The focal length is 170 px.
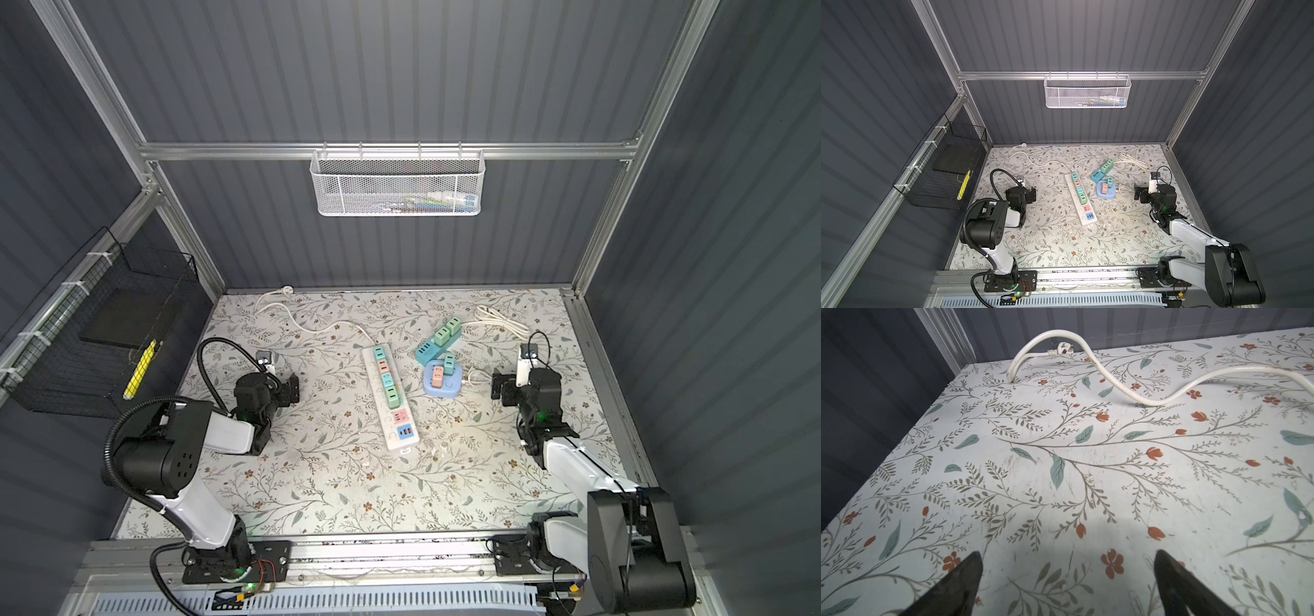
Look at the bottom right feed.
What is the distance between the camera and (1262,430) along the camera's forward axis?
0.563 ft

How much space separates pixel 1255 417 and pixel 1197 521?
0.457ft

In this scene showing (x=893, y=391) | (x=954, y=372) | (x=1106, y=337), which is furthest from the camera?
(x=954, y=372)

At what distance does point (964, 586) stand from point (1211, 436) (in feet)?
0.754

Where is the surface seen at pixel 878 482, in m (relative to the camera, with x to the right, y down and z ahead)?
(-0.224, 0.023, 0.204)

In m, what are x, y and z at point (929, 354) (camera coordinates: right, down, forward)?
(-0.268, -0.194, 0.334)

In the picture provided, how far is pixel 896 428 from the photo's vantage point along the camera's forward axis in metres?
0.276

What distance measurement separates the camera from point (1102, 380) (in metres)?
0.261

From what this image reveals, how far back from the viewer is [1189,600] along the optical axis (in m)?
0.068

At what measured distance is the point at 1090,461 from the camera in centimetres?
17.9

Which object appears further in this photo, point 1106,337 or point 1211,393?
point 1106,337

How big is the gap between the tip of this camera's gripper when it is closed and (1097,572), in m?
0.043

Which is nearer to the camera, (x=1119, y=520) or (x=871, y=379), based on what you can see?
(x=1119, y=520)

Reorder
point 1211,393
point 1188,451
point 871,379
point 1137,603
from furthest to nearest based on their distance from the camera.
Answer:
point 871,379
point 1211,393
point 1188,451
point 1137,603

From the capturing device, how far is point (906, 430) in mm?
291

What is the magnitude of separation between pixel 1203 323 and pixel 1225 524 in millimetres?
362

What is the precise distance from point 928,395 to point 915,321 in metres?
0.118

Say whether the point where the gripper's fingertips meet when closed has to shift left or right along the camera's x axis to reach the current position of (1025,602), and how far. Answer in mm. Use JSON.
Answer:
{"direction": "left", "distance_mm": 28}

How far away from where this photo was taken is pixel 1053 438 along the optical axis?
205 millimetres

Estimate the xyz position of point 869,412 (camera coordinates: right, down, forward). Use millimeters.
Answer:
(-281, -65, 245)

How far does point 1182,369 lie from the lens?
0.249m

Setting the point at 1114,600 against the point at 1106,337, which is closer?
the point at 1114,600

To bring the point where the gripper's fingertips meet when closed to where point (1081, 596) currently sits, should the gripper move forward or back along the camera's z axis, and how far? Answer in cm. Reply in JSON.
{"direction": "forward", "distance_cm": 2.2}

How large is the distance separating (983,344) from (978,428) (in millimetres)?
256

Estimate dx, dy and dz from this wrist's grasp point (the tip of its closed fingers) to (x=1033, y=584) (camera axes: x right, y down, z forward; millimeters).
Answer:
(-24, 32, 30)

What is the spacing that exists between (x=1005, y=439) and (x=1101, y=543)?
0.515 feet

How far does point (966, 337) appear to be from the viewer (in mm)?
375
